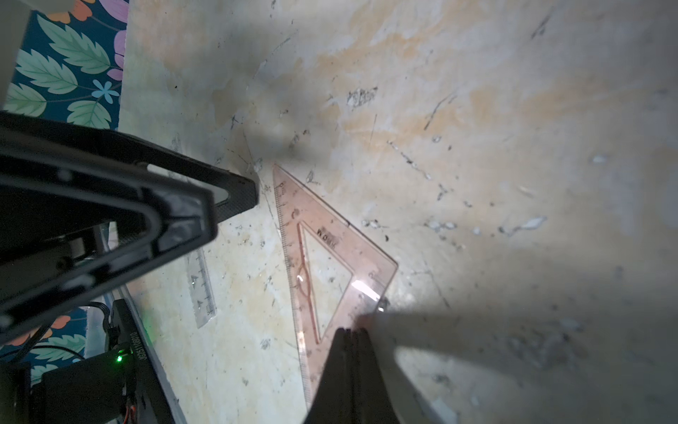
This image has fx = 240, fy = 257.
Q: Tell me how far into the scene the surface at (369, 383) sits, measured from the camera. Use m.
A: Close to 0.067 meters.
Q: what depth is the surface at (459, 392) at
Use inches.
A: Around 3.0 inches.
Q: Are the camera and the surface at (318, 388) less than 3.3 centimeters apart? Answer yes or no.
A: No.
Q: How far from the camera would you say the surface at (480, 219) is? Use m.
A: Around 0.073 meters.
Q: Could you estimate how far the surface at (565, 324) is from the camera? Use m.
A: Around 0.061 meters.
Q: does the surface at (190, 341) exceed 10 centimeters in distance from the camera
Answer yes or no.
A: Yes.
